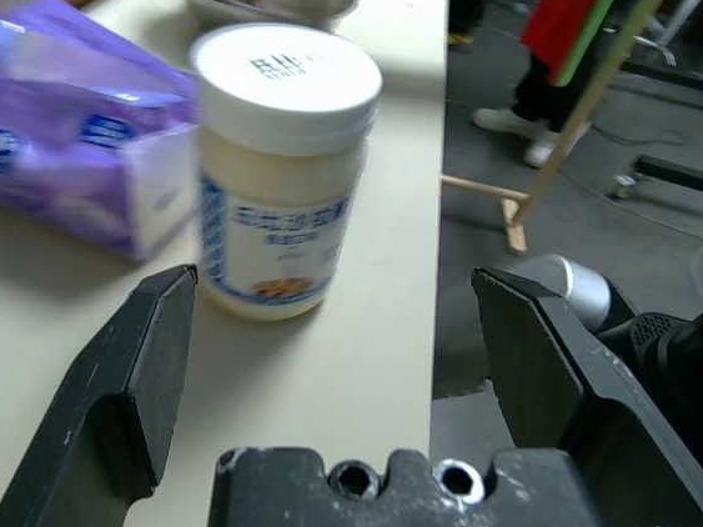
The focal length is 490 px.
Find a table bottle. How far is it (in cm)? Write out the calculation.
Pixel: (277, 181)
Edges: (201, 174), (362, 166)
Size in pixels = √((362 - 201)² + (174 - 166)²) = 161 px
True size ≈ 5.1 cm
Distance = focal length · true size / size in pixels = 490 · 5.1 / 161 = 15.5 cm
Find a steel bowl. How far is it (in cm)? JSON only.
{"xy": [225, 10], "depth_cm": 33.8}
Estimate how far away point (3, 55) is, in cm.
19.0
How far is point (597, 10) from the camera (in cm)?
101.6
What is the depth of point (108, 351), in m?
0.073
